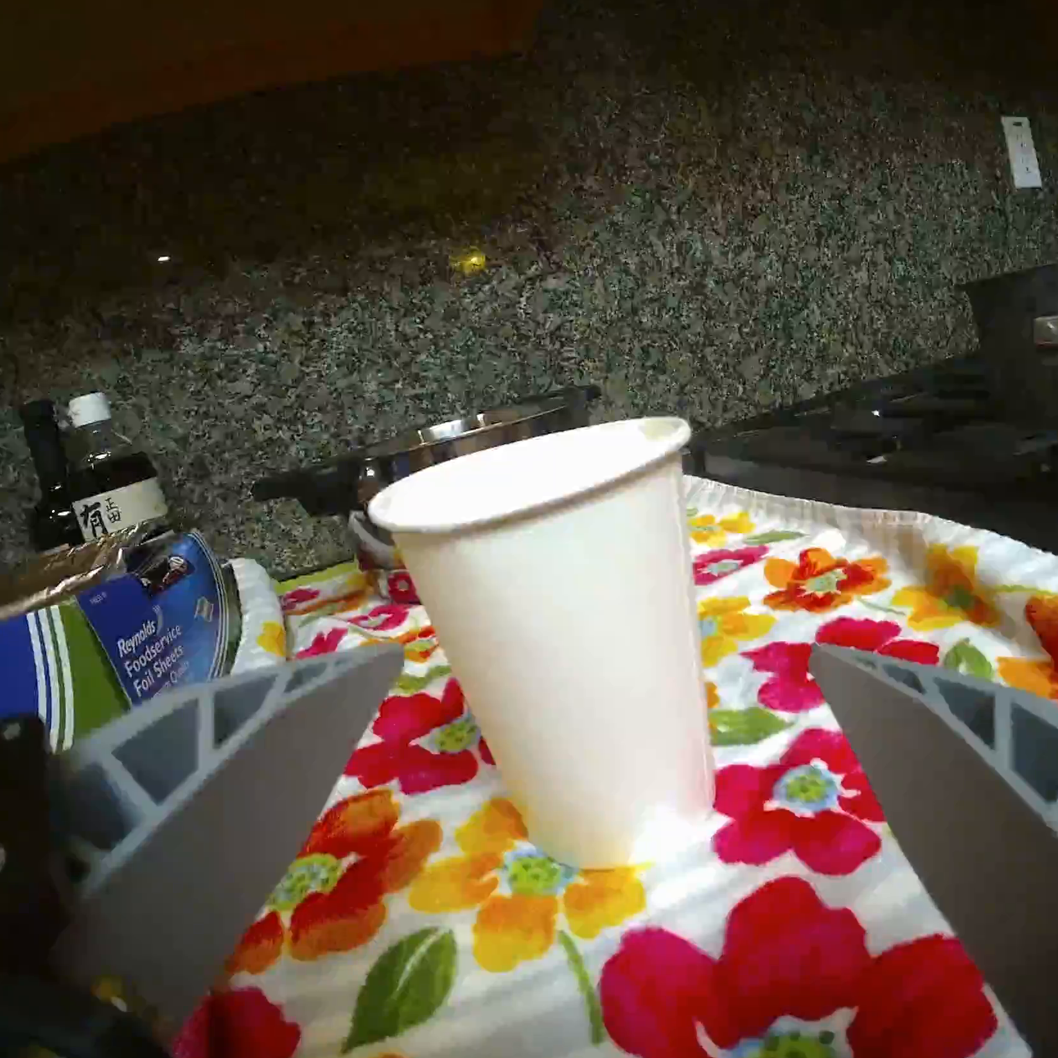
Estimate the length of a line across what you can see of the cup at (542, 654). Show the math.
Physical span ≈ 12.6 cm
Edge pixels: (527, 439), (557, 859)
Apparent span = √((557 − 527)² + (859 − 439)²) = 421 px
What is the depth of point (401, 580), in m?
0.415
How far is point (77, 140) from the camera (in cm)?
47.3
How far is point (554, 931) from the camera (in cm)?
14.3
